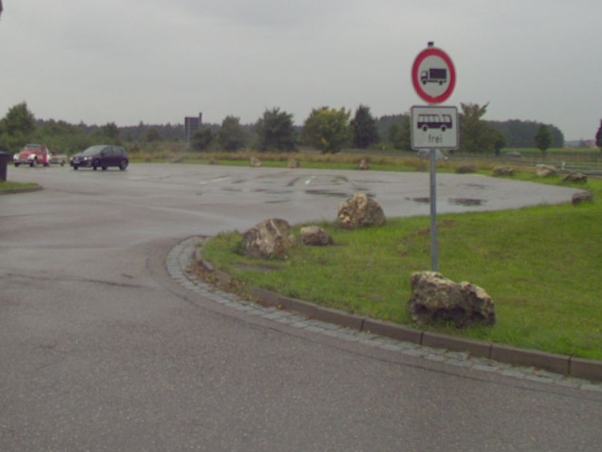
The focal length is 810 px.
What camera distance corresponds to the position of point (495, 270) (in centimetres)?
1005

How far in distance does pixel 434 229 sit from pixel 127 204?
8.18m

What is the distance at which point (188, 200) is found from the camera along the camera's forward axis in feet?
64.5

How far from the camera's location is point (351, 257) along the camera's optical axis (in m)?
10.4

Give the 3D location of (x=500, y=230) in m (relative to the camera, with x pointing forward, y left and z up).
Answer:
(12.41, -2.83, -0.01)

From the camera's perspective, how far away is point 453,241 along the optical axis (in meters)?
11.7

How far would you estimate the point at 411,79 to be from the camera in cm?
836

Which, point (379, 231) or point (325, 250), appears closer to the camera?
point (325, 250)

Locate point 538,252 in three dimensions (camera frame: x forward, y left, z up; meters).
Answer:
(11.27, -3.03, -0.29)

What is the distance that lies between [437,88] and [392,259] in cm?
246

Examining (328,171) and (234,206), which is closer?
(234,206)

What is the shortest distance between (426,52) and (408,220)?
6.15 metres

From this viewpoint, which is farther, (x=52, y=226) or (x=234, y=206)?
(x=234, y=206)

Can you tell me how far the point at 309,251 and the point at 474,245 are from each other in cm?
230

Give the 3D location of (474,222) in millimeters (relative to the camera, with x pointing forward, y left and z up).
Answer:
(13648, -2724, 96)

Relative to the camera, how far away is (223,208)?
16985mm

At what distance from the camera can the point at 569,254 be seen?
11.2 m

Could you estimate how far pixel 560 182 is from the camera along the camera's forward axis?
3214 cm

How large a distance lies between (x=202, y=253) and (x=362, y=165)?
4457 centimetres

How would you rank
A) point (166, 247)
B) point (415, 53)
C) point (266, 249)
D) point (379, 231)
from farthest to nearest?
point (379, 231), point (166, 247), point (266, 249), point (415, 53)

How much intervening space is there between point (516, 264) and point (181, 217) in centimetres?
657

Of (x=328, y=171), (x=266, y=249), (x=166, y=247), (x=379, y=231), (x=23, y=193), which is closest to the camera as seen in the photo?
(x=266, y=249)

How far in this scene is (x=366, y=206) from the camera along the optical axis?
1278 cm
